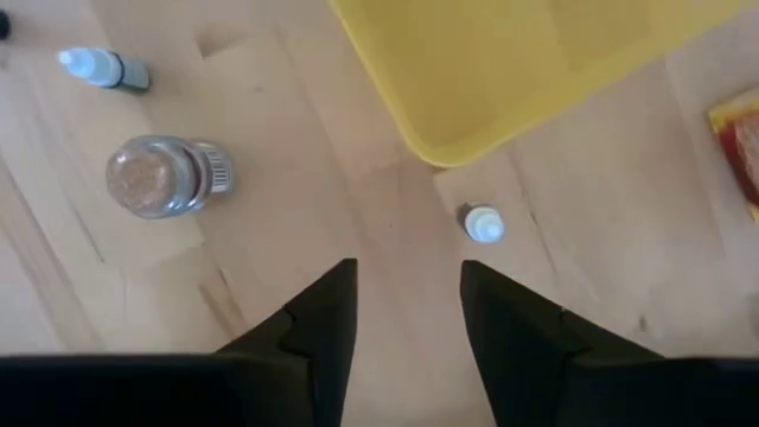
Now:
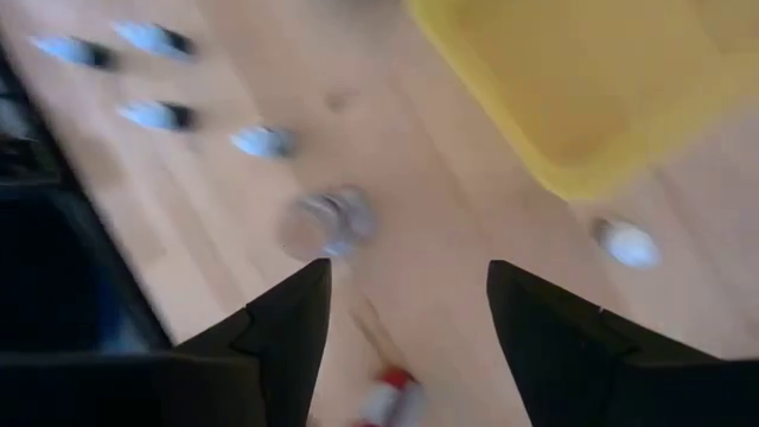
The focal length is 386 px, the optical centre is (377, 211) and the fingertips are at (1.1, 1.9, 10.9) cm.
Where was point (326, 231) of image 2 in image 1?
[173, 181]
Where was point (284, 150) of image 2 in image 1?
[135, 84]
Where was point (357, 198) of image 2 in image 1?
[220, 152]
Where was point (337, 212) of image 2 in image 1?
[192, 164]
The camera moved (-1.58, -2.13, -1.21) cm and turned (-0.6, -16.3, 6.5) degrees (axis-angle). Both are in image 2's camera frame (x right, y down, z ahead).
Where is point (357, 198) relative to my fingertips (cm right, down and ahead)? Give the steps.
In image 1: (220, 152)
Lens distortion: small
With the camera's turn undone = (220, 152) rotated by (0.6, 16.3, -6.5) degrees = (332, 163)
Shift in y = 163 - 198 = -35 px
Pixels from centre = 163 - 211 = -48 px
Depth = (focal length * move down - pixels from centre * move ahead) / shift = (386 * (-2.13) - (-48) * (-1.21)) / (-35) = (-822.18 - 58.08) / (-35) = -880.26 / (-35) = 25.2 cm
Right of the camera = (x - centre x) * depth / focal length = (357 - 377) * 25.2 / 386 = -1.3 cm
Down from the camera = (y - centre y) * depth / focal length = (198 - 211) * 25.2 / 386 = -0.8 cm
Offset = (right, down, depth) - fingertips = (-1.3, -0.8, 25.2) - (1.1, 1.9, 10.9) = (-2.4, -2.7, 14.3) cm
Between the fingers? no
